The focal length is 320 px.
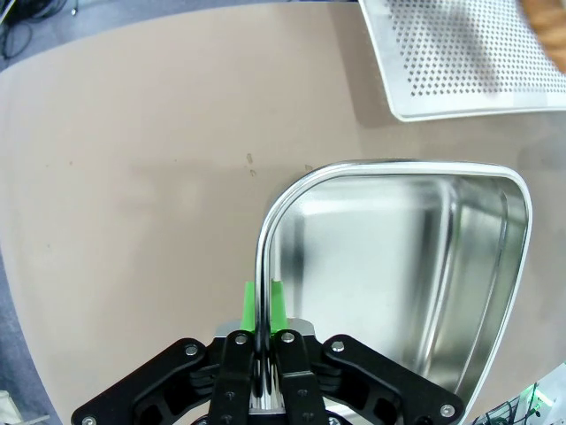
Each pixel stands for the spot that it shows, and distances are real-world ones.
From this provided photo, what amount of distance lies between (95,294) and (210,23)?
12.23 inches

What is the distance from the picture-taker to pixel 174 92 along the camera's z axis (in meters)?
0.29

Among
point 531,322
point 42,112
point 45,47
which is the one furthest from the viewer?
point 45,47

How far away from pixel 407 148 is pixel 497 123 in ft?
0.48

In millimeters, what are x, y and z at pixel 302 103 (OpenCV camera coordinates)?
(19, -113, 305)

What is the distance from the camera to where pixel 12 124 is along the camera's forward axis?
26.8cm

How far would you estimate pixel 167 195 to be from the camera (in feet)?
0.98

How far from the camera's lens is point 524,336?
1.213 feet

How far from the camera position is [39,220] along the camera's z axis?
0.28 m

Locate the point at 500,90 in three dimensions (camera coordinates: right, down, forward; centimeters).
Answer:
(24.8, -14.3, 28.6)

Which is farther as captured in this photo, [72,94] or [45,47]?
[45,47]

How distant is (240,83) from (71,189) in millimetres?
207

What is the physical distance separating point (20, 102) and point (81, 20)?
1.19 m

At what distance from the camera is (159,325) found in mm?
308

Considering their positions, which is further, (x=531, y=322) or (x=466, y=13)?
(x=531, y=322)

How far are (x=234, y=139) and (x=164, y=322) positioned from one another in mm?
200

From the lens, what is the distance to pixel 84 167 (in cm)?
28.5

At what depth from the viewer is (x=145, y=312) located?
1.002ft

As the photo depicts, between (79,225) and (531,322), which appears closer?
(79,225)

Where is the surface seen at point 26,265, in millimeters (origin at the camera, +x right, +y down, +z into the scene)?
(-296, 55, 283)

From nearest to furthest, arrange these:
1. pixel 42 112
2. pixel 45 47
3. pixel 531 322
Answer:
pixel 42 112 → pixel 531 322 → pixel 45 47

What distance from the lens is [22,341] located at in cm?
99.0

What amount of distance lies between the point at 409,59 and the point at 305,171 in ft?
0.50
